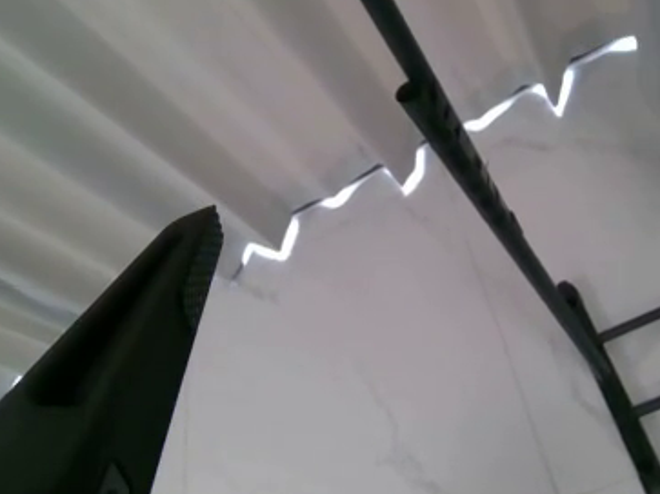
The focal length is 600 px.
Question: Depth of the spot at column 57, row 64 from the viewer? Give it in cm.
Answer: 114.9 cm

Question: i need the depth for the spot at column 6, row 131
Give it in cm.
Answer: 120.1 cm

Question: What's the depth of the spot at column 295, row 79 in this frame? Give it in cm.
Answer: 127.8 cm

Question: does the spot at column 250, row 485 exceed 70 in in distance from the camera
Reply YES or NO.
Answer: NO

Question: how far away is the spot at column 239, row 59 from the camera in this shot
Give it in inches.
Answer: 48.4 in

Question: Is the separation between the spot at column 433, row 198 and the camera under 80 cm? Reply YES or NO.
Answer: NO

